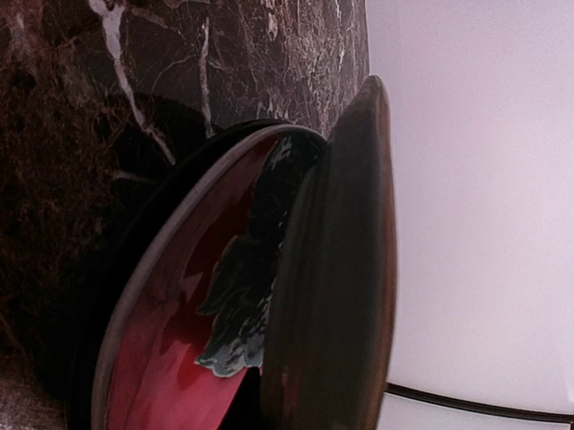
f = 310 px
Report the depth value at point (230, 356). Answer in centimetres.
13.3 cm from the camera.
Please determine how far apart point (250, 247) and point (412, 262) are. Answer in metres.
I'd say 0.520 m.
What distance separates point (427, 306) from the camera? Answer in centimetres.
Roughly 62.1 cm from the viewpoint.
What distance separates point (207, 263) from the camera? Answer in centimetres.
Roughly 10.2 cm.
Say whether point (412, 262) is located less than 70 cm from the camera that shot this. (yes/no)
Yes.
